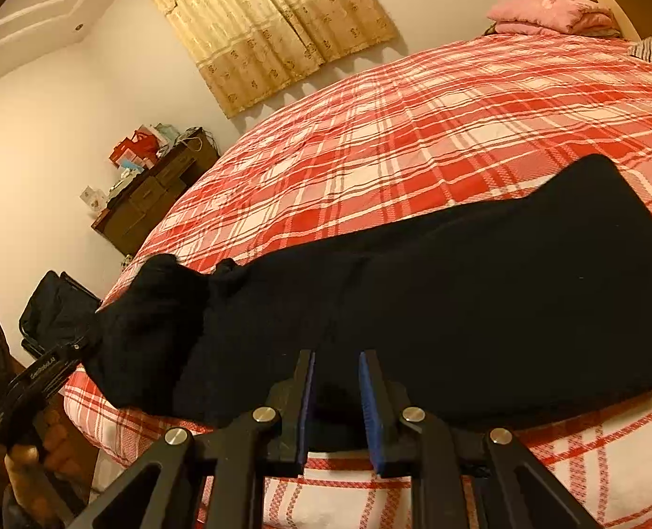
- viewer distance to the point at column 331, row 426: 13 cm.
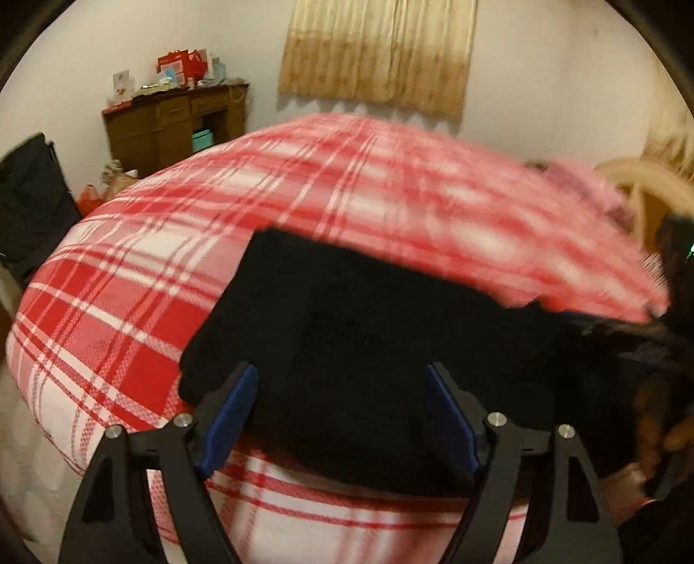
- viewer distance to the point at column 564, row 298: 23 cm.
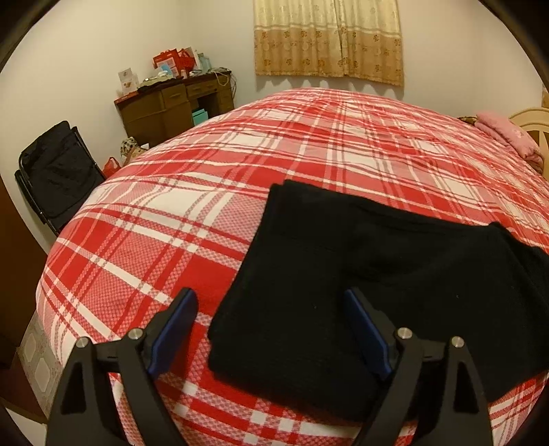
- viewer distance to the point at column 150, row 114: 122 cm.
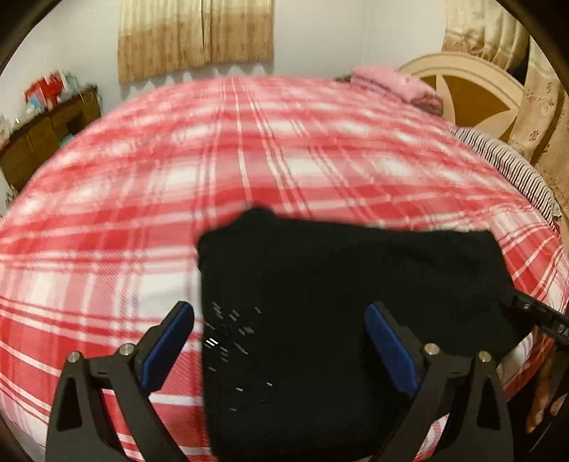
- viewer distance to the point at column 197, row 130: 36 cm.
